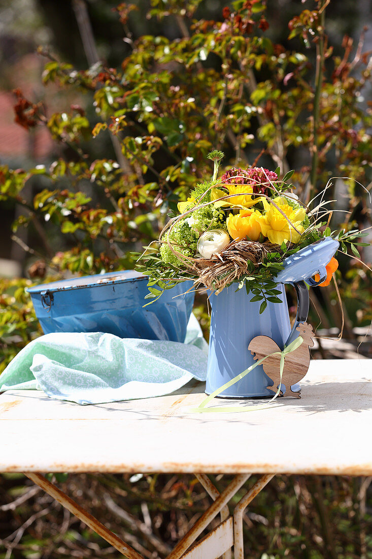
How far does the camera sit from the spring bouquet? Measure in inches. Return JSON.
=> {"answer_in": 45}
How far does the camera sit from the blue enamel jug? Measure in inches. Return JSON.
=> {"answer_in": 47}
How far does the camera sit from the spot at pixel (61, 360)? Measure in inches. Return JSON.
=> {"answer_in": 52}
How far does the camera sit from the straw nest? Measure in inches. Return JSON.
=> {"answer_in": 45}
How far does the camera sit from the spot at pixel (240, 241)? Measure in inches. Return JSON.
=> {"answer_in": 45}
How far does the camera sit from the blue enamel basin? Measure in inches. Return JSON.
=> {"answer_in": 54}
